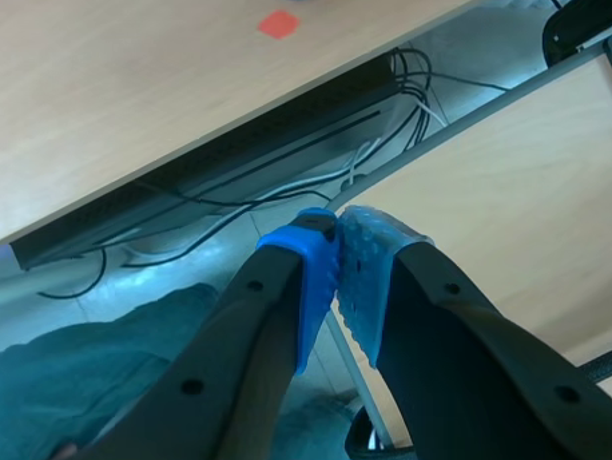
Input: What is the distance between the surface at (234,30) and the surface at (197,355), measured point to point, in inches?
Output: 14.0 inches
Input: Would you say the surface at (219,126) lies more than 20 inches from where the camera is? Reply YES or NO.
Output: NO
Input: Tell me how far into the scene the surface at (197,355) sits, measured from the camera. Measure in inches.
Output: 2.9 inches
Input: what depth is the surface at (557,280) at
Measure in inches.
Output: 14.2 inches
